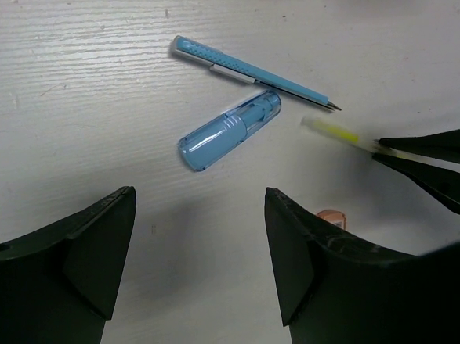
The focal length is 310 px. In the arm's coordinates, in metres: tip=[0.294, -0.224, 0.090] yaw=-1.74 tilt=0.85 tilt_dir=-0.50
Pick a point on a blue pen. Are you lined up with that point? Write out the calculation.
Blue pen: pixel (221, 62)
Where the gripper would land if it went straight down: (166, 173)
Offset right in the picture ≈ 0.035 m
Offset up in the picture ≈ 0.076 m
Picture right, in the arm's axes = (cos(yaw), sin(yaw)) = (cos(-1.74), sin(-1.74)) = (-0.168, -0.986)
Picture up, in the arm's axes = (-sin(yaw), cos(yaw)) = (0.986, -0.168)
Move = offset right · picture right + offset up · picture up = 0.035 · (-0.168, -0.986) + 0.076 · (0.986, -0.168) = (0.069, -0.047) m
New position = tip + move = (0.294, -0.224) + (0.069, -0.047) = (0.363, -0.271) m
Distance to move = √(0.069² + (-0.047)²) = 0.083 m
Lined up (within 0.02 m)? 0.083 ≥ 0.02, so no
